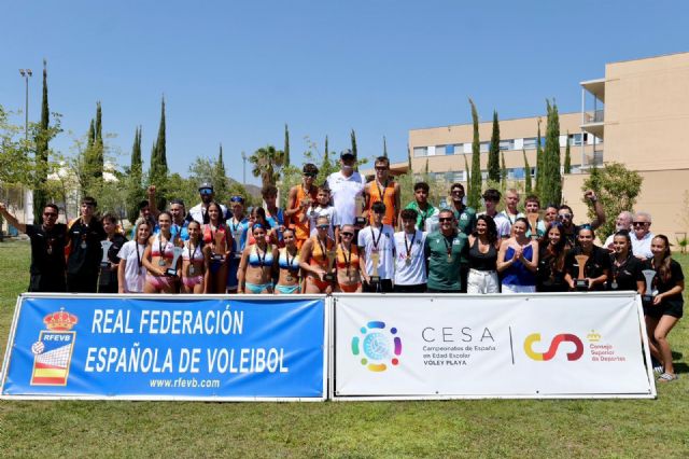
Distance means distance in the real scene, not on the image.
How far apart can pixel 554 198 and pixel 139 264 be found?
137 ft

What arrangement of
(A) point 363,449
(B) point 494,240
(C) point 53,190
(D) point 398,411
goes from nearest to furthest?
(A) point 363,449 < (D) point 398,411 < (B) point 494,240 < (C) point 53,190

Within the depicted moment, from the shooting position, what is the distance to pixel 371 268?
7.05m

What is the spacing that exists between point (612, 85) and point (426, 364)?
4094 centimetres

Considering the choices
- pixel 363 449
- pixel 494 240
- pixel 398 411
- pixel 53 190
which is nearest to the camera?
pixel 363 449

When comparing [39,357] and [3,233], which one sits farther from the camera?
[3,233]

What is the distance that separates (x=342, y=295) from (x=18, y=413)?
3388mm

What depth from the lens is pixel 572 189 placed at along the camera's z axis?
3772 cm

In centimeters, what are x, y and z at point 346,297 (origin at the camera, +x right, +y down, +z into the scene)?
(2, 75, 602)

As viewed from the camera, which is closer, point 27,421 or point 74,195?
point 27,421

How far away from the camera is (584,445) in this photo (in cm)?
464

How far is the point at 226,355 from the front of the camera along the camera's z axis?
5.87 meters

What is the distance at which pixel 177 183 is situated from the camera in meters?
48.8

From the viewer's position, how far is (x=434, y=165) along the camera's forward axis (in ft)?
216

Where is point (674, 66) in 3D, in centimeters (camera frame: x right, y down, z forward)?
(2266, -1120, 3759)

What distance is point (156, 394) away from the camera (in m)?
5.70

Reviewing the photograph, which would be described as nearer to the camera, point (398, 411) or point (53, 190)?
point (398, 411)

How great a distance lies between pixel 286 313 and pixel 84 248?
359 centimetres

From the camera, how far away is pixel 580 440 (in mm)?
4754

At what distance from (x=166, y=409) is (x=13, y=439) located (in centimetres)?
130

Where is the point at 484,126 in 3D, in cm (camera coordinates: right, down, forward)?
(1537, -1125, 5988)

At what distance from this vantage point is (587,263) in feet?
22.6

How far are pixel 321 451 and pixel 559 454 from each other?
194 cm
